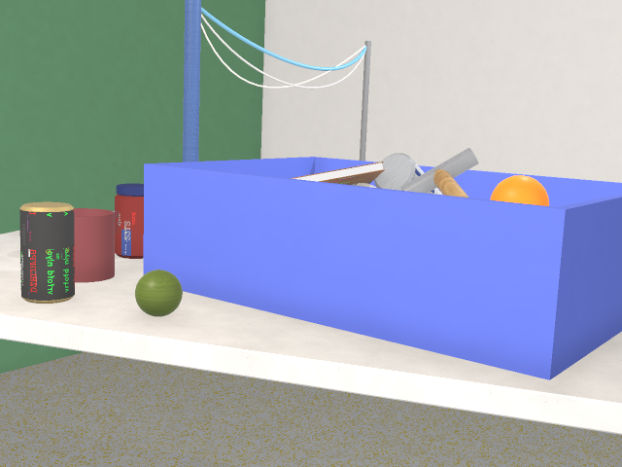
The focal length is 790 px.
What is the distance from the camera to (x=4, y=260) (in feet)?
4.081

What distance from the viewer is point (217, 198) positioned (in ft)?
3.379

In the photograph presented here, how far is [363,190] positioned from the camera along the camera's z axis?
89.1 centimetres

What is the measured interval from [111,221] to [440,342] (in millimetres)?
531

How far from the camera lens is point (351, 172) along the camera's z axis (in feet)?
3.486

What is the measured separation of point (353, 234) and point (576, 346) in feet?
0.886

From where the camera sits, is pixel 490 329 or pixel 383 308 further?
pixel 383 308

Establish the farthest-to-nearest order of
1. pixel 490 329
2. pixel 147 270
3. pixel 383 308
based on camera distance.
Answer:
pixel 147 270, pixel 383 308, pixel 490 329

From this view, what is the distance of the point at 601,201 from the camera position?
841 mm

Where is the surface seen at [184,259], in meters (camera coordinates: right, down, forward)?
(-0.174, 0.035, 1.079)

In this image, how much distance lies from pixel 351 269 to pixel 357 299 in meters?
0.035

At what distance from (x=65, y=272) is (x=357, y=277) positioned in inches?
14.77

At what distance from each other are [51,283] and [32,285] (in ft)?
0.079

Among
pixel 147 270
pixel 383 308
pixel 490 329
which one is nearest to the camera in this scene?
pixel 490 329

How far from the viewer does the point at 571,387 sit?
2.503ft

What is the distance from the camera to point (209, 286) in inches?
41.54

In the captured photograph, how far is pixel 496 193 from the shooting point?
3.350 ft

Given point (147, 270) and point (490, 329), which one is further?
point (147, 270)

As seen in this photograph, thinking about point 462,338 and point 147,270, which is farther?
point 147,270

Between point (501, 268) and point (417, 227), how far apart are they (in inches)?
4.05

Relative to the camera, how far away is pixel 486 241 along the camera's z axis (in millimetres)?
807

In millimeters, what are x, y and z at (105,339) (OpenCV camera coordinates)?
(-233, 119, 889)

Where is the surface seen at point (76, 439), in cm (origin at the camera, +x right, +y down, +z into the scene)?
(-82.3, 72.1, 275.1)
